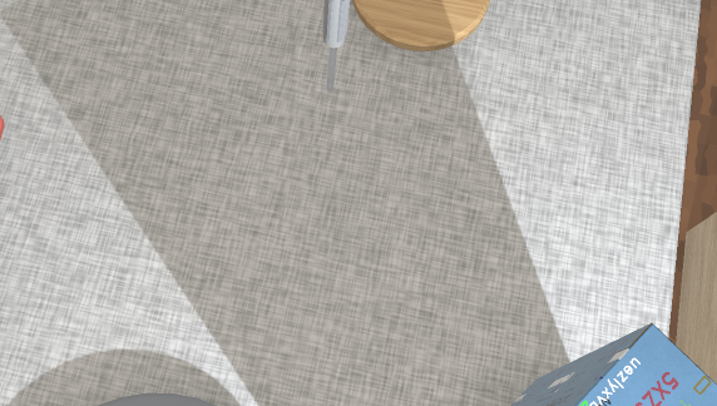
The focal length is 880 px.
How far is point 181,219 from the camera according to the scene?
2.016 ft

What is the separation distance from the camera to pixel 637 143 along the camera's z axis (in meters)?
0.66

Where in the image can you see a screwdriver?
(335, 23)

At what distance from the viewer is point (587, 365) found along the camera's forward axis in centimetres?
45.6

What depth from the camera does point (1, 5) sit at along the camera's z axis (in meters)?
0.66

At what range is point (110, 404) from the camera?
1.800 ft

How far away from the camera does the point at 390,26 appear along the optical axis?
0.66 meters

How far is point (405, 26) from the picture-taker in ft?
2.16
